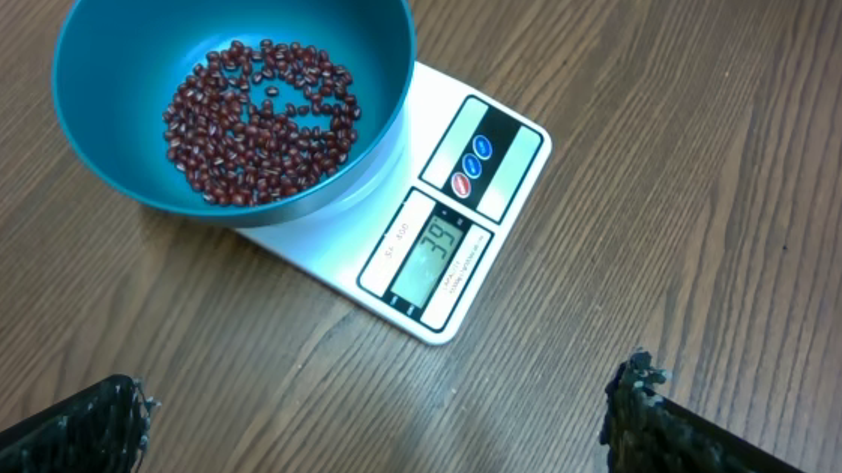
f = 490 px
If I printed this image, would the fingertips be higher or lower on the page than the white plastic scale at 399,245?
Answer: lower
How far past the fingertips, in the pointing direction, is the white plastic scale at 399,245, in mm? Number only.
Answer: 175
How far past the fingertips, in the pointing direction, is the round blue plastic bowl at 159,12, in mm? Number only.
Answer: 220
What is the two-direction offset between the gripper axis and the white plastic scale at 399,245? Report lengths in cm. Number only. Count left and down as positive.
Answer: (-1.2, 5.6)
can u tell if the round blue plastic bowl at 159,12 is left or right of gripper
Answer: left
